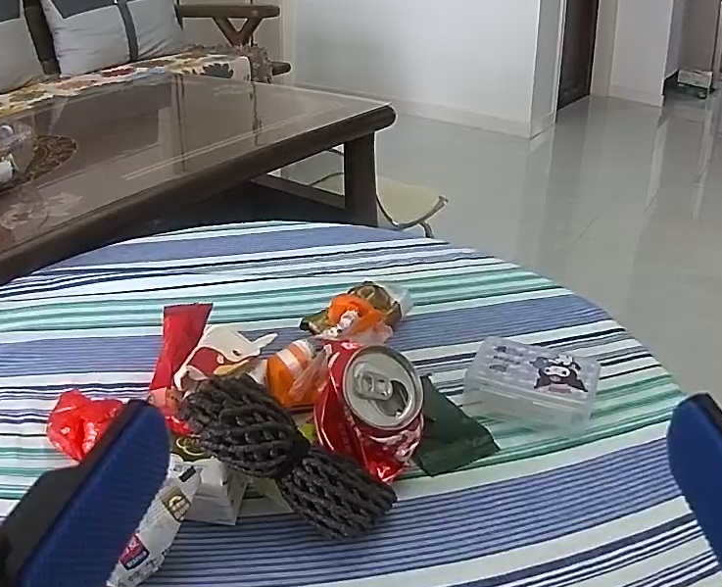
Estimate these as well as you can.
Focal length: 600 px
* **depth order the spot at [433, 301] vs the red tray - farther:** not in the image
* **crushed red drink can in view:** yes
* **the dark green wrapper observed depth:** 385 millimetres
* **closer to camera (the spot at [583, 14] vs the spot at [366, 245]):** the spot at [366, 245]
